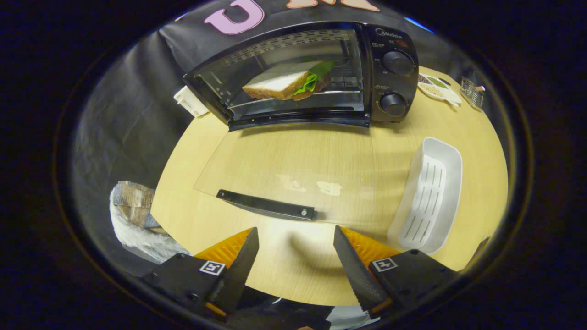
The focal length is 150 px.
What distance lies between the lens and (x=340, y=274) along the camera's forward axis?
0.510 ft

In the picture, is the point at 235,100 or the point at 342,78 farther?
the point at 235,100

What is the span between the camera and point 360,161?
0.216 m

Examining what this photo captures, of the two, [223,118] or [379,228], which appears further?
[223,118]

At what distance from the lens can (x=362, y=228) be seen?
0.182 metres

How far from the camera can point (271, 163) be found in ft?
0.866

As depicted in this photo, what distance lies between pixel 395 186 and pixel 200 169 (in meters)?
0.419

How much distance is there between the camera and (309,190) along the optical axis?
22.6cm

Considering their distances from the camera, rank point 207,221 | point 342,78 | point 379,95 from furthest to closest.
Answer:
point 207,221
point 342,78
point 379,95

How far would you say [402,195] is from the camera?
0.177 meters

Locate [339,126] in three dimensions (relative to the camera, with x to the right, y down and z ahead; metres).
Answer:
(0.075, -0.089, 0.246)

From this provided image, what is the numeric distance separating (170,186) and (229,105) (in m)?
0.368

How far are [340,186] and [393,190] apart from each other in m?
0.080

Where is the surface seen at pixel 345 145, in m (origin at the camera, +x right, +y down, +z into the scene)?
(0.078, -0.047, 0.232)

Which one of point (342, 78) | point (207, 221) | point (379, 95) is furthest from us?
point (207, 221)

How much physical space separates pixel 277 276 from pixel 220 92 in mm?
387

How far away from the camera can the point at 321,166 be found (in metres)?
0.233

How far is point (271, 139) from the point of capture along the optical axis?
283mm

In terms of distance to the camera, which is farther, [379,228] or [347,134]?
[347,134]

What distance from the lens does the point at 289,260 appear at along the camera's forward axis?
0.610ft

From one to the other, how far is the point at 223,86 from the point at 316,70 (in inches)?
7.26

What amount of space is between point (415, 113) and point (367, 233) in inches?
10.74

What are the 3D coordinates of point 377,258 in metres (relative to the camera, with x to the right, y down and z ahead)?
(0.054, 0.068, 0.074)
